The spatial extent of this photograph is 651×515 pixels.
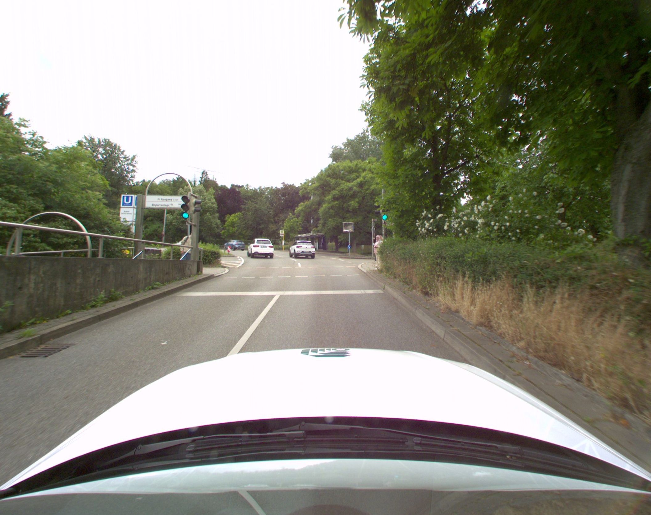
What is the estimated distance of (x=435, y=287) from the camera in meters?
6.11

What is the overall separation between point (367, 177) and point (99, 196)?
88.5 ft

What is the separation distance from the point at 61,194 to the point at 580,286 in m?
11.7

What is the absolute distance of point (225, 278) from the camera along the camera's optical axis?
11414mm

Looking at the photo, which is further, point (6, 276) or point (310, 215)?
point (310, 215)

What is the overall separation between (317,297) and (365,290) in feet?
5.56

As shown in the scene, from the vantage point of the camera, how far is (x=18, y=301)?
4.43 meters

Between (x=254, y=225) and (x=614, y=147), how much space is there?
57.1 meters

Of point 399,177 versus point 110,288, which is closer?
point 110,288

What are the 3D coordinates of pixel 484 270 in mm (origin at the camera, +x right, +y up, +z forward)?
(2535, -197, 4838)

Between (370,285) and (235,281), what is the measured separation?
468 centimetres

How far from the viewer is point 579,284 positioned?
318 cm

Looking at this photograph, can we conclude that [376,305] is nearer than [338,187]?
Yes

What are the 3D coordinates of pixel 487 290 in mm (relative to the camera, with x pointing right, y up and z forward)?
(2358, -456, 4446)

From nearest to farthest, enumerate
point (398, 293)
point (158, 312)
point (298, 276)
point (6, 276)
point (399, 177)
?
point (6, 276)
point (158, 312)
point (398, 293)
point (399, 177)
point (298, 276)

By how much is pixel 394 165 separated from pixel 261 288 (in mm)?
6374

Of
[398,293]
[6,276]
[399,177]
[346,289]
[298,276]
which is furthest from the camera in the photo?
[298,276]

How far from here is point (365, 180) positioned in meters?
32.0

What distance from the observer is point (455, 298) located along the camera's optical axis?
205 inches

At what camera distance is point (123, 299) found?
269 inches

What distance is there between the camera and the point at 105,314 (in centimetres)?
579

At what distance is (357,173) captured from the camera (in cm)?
3494

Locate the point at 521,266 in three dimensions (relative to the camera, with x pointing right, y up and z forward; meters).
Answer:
(2.58, -0.11, 4.00)
